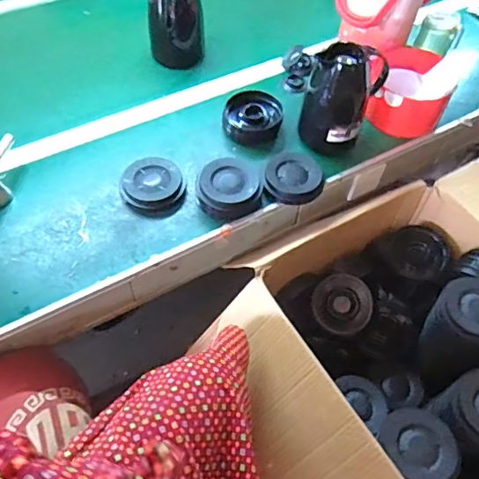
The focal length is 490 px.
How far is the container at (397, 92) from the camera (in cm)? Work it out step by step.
Edge pixels: (428, 51), (397, 138)
Actual size ~ 20.2 cm
Size in the image = sqrt((428 - 397)**2 + (138 - 51)**2) = 92 px
Depth = focal length * actual size / size in the image = 490 * 20.2 / 92 = 107.6 cm
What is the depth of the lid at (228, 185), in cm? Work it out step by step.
Edge pixels: (195, 189), (262, 189)
Actual size ~ 12.7 cm
Size in the image = 262 - 195 = 67 px
Depth = focal length * actual size / size in the image = 490 * 12.7 / 67 = 92.9 cm
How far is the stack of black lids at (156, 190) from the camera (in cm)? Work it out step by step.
Edge pixels: (119, 186), (186, 186)
Actual size ~ 12.7 cm
Size in the image = 186 - 119 = 67 px
Depth = focal length * actual size / size in the image = 490 * 12.7 / 67 = 92.9 cm
